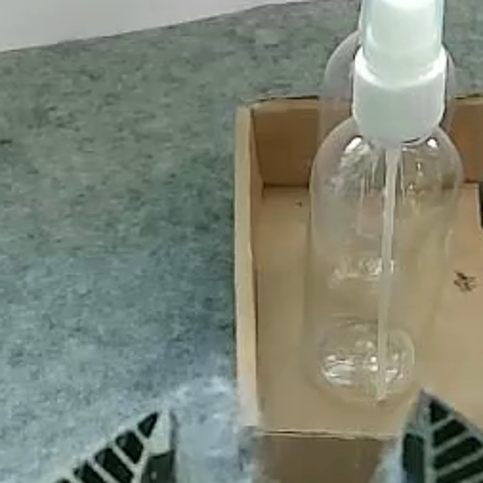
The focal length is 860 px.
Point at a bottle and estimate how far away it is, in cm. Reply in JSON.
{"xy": [386, 168], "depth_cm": 22.3}
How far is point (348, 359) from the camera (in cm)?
28.0
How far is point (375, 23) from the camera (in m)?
0.198
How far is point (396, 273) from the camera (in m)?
0.245
